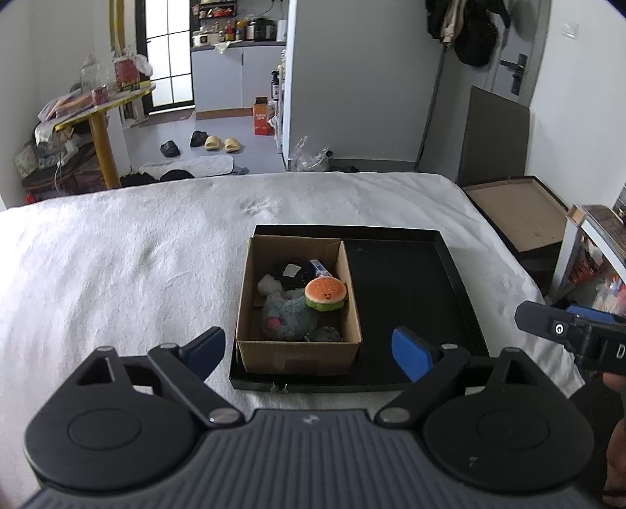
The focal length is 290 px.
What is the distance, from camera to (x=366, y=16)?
3.740 feet

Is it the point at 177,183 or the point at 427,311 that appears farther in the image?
the point at 177,183

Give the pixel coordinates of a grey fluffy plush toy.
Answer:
(288, 315)

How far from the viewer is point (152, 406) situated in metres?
0.058

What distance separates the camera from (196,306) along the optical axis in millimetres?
475

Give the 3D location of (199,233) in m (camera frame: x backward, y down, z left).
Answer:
(-0.624, -0.060, 0.248)

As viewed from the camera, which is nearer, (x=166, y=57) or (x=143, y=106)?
(x=166, y=57)

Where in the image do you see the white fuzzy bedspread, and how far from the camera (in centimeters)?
[117, 266], 53.4 centimeters

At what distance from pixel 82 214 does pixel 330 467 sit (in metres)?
0.919

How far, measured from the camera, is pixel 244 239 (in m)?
0.615

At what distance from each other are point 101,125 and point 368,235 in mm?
1145

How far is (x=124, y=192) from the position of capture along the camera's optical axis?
2.397 feet

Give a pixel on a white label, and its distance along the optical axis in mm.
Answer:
(292, 270), 466 mm

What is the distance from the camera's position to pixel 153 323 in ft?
1.453

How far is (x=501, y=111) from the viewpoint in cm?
80.6

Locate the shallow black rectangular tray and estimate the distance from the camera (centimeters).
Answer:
(450, 270), 54.7 centimeters

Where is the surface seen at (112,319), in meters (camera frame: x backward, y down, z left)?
(-0.439, 0.109, 0.360)

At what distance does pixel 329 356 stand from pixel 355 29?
1628 millimetres

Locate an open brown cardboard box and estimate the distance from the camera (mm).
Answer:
(297, 352), 343 mm

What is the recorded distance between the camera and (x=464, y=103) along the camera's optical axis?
1.283 metres

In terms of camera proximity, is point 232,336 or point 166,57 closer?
point 232,336

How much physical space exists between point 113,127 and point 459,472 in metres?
2.003

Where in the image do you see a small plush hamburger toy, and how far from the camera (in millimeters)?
(326, 294), 395 millimeters
